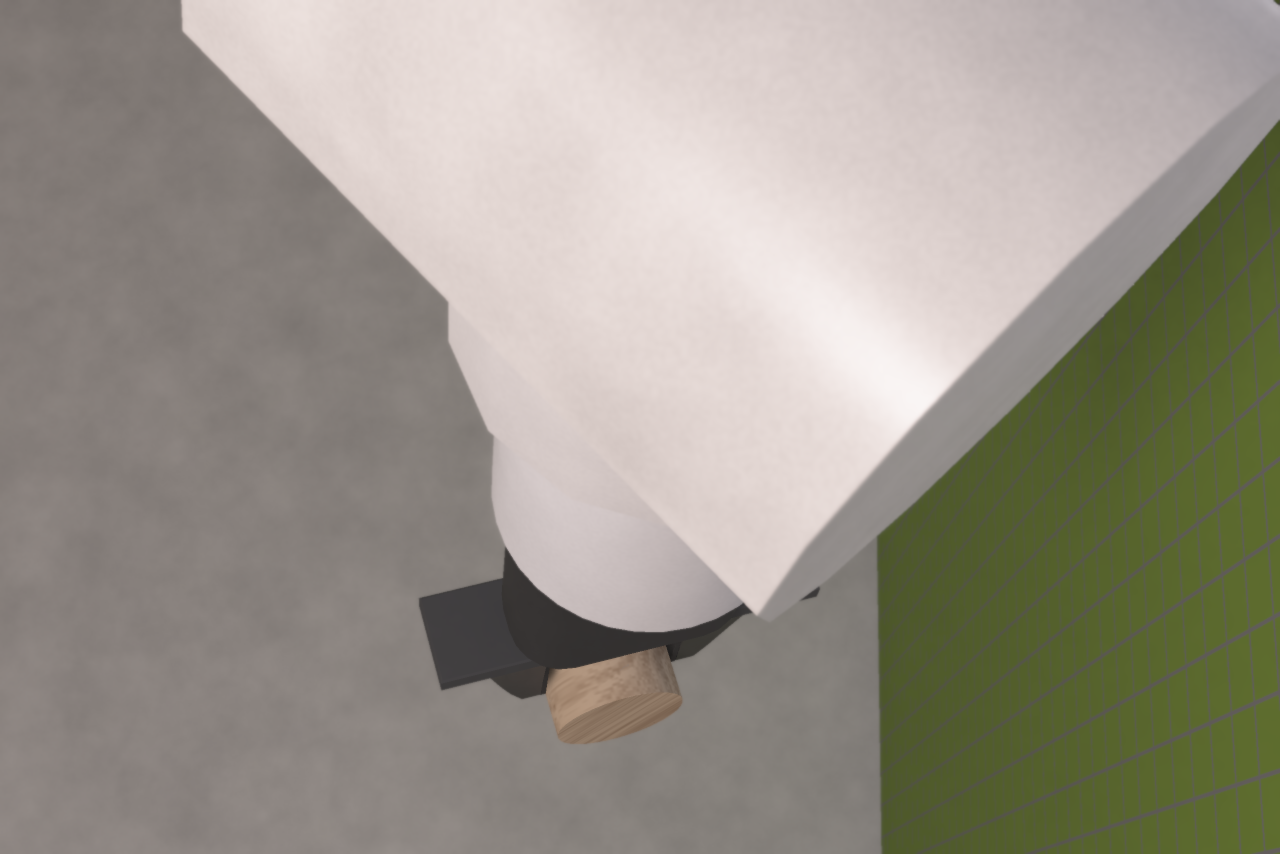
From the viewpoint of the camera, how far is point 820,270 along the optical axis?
220 mm

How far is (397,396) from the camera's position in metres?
1.643

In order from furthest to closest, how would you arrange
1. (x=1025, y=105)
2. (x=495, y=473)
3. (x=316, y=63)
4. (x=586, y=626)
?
(x=586, y=626)
(x=495, y=473)
(x=316, y=63)
(x=1025, y=105)

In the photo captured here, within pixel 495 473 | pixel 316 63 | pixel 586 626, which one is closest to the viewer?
pixel 316 63

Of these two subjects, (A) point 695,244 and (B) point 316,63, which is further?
(B) point 316,63

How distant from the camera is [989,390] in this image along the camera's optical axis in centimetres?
25.9

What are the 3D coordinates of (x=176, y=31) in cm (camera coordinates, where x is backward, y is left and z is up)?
(-173.6, 41.7, 35.6)

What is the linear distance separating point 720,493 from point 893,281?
0.038 metres

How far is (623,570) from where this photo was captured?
0.362 m

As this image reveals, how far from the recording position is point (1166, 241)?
0.966 feet

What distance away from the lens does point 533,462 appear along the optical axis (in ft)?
1.050

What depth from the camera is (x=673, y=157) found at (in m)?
0.224

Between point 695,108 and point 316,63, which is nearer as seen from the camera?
point 695,108

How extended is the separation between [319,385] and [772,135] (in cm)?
145.3

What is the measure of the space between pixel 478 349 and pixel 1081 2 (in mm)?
122

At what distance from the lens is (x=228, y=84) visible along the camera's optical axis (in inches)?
67.82

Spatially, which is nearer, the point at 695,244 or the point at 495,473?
the point at 695,244

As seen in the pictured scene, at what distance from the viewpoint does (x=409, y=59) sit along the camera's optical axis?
0.788 feet

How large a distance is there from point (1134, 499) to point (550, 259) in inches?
24.58

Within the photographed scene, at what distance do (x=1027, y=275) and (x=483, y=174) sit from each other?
6.9 centimetres

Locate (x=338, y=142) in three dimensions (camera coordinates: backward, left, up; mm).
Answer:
(-259, 41, 38)

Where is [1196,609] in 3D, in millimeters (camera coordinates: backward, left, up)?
(-729, -210, -69)

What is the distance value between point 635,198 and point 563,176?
0.010m
